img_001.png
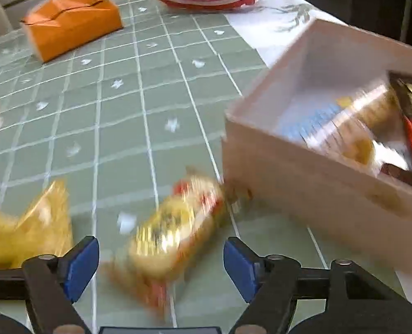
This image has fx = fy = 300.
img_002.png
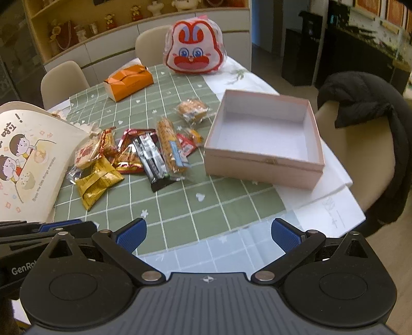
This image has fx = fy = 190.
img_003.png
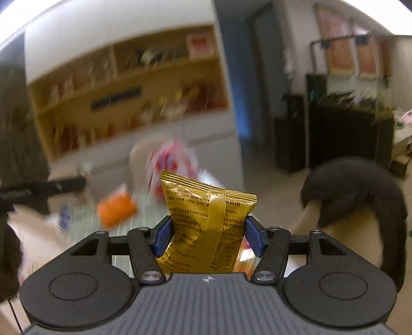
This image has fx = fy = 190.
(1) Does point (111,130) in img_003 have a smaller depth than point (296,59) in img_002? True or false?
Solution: True.
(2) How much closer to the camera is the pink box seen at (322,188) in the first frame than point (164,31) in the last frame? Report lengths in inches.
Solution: 40.0 inches.
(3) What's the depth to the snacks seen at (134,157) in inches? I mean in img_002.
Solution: About 14.9 inches.
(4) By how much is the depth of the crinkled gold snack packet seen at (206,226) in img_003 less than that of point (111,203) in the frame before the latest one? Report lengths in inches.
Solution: 7.9 inches.
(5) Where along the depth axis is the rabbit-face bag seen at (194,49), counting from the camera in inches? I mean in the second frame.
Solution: About 21.4 inches.
